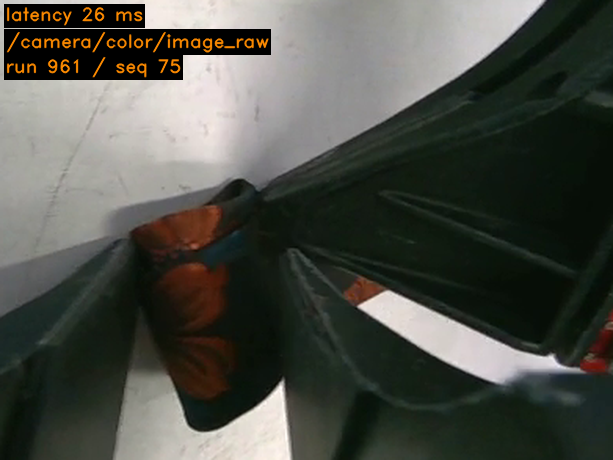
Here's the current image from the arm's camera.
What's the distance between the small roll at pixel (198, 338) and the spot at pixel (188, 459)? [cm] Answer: 5.5 centimetres
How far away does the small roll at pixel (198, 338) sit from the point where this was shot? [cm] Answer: 14.5 centimetres
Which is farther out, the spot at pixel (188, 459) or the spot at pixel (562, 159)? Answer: The spot at pixel (188, 459)
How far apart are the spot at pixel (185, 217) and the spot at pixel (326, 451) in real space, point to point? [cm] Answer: 8.1 centimetres
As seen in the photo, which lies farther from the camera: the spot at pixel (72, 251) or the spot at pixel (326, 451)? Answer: The spot at pixel (72, 251)
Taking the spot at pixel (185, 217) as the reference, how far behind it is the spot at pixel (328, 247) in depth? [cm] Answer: 2.8 centimetres
